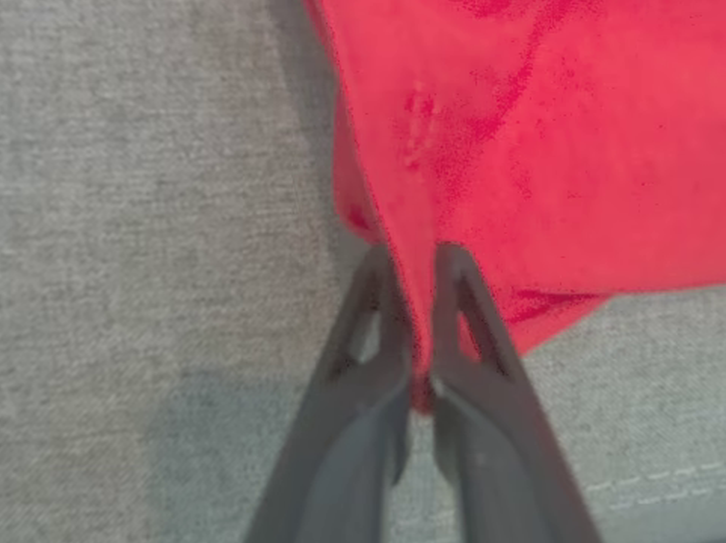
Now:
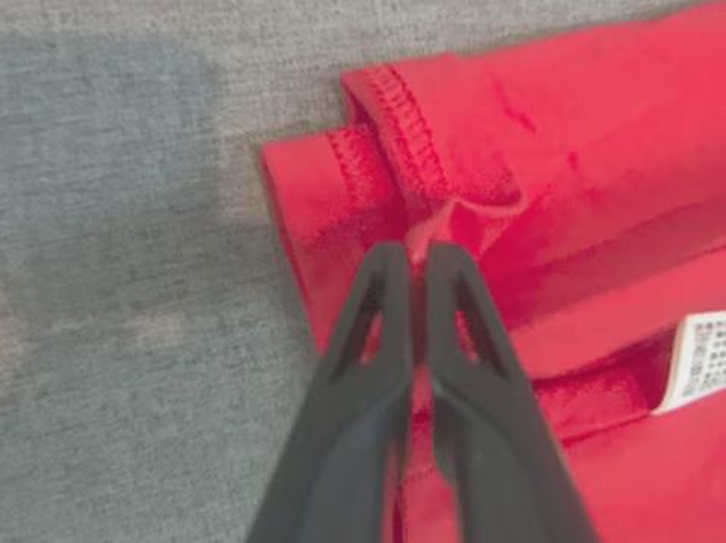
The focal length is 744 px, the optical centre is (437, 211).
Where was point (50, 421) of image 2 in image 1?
out of view
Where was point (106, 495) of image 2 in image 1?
out of view
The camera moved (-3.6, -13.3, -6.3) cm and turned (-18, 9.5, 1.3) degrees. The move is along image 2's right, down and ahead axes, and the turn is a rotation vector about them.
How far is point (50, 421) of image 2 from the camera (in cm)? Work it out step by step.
Match in image 1: out of view, so can't triangulate
Estimated depth ≈ 13.7 cm
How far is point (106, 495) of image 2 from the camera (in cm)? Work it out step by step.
Match in image 1: out of view, so can't triangulate
Estimated depth ≈ 14.3 cm
